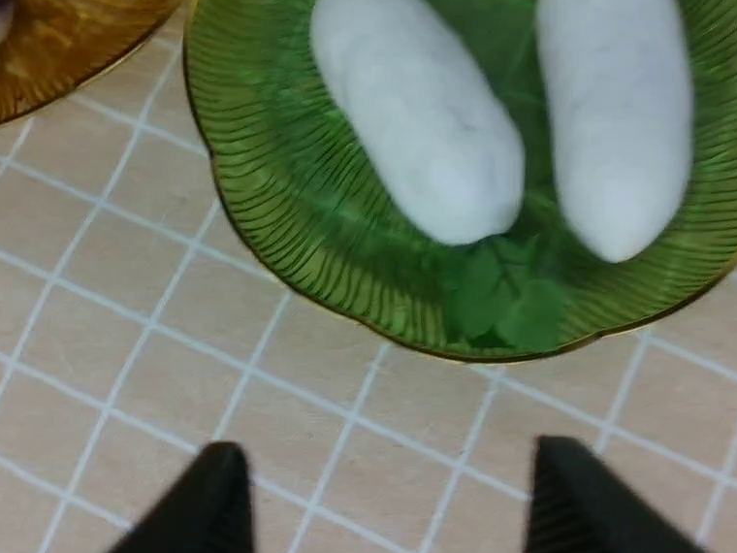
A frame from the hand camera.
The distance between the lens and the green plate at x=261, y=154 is 372 mm.
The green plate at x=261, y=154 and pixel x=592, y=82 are 137 mm apart.
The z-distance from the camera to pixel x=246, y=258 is 378 mm.
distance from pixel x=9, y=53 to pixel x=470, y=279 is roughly 231 mm
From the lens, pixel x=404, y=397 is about 367 mm away.
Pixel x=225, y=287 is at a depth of 376 mm.
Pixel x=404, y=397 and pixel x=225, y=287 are 90 mm apart.
